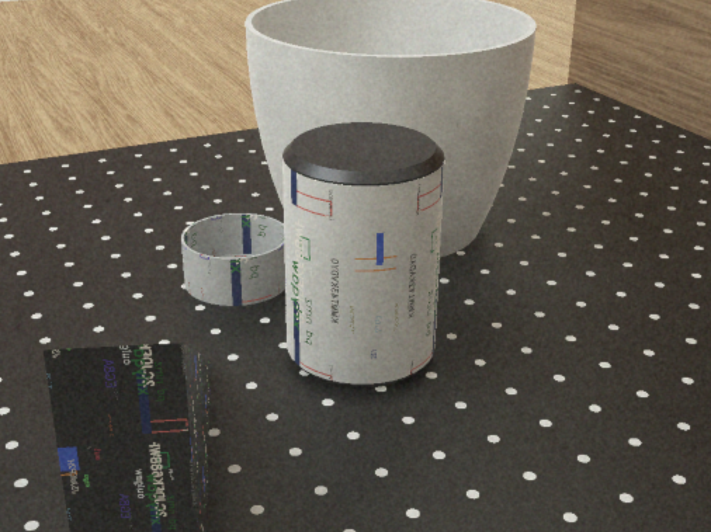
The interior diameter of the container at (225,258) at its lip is 5.8 cm.
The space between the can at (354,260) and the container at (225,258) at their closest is 3.6 cm.
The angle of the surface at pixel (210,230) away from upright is 0°.
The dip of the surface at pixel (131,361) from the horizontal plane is 90°.
